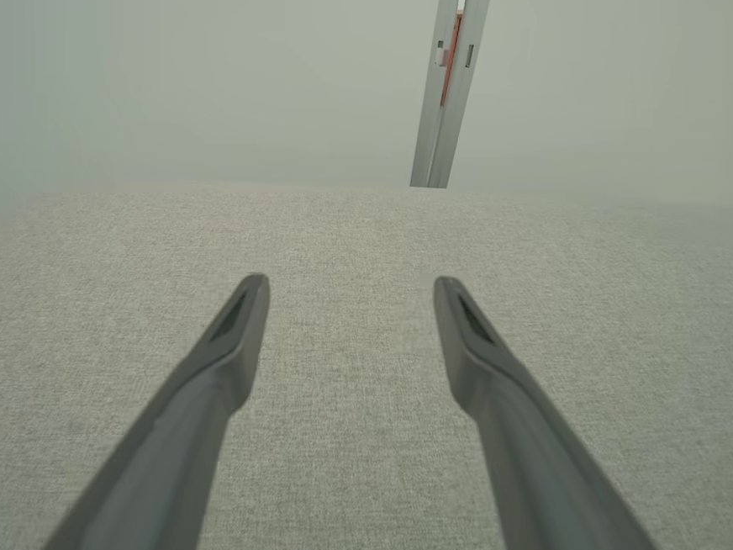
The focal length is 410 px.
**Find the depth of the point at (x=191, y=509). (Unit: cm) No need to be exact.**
approx. 6 cm

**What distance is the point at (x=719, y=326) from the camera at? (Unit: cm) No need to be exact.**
approx. 30 cm

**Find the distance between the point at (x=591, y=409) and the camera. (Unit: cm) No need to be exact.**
approx. 23 cm

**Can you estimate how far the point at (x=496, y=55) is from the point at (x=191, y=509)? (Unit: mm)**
approx. 790 mm

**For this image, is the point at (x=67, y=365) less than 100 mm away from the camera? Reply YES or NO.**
NO

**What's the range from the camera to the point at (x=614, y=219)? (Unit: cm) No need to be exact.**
approx. 45 cm

